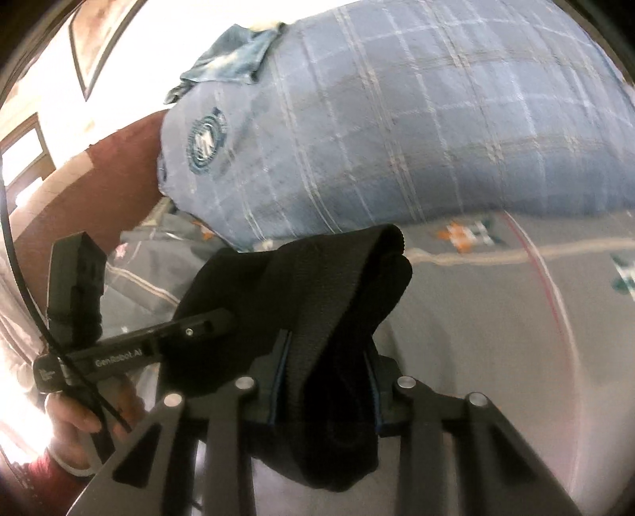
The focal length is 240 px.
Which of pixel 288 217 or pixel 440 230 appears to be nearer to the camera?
pixel 440 230

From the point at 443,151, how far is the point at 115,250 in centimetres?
80.8

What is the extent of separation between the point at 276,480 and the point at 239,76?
62.1cm

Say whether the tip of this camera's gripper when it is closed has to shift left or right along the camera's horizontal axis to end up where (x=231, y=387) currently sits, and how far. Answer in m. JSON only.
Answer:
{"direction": "left", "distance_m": 0.033}

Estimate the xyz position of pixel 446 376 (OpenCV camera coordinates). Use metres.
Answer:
(0.099, 0.082, 0.167)

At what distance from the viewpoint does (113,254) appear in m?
0.501

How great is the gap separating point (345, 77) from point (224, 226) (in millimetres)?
411

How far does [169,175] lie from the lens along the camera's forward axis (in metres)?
0.553

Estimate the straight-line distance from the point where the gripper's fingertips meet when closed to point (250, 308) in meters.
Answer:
0.070

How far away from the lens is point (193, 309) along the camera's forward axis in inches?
7.84

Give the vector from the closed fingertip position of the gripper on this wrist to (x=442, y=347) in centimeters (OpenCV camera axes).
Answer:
(10.2, 2.7, 5.8)

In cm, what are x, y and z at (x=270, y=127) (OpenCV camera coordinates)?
(-9.7, -27.4, 39.4)

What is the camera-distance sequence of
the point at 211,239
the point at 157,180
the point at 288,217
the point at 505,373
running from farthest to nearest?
1. the point at 157,180
2. the point at 211,239
3. the point at 288,217
4. the point at 505,373

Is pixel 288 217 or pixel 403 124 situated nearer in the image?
pixel 403 124

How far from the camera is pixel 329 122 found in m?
0.352

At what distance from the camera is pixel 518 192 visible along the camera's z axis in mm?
276

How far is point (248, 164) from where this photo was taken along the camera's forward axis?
0.443m

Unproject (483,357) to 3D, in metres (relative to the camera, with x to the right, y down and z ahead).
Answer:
(0.133, 0.069, 0.163)

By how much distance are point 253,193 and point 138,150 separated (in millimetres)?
562

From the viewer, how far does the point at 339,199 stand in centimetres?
40.8

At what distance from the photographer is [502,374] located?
0.144m

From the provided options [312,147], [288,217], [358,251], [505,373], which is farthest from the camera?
[288,217]

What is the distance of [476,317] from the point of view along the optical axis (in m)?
0.192

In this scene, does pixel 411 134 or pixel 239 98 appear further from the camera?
pixel 239 98

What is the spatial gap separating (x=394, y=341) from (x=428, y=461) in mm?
173

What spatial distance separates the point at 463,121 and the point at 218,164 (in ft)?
1.594

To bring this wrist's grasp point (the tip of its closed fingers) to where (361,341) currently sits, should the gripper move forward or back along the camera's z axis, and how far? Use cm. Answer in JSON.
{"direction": "back", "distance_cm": 2.9}
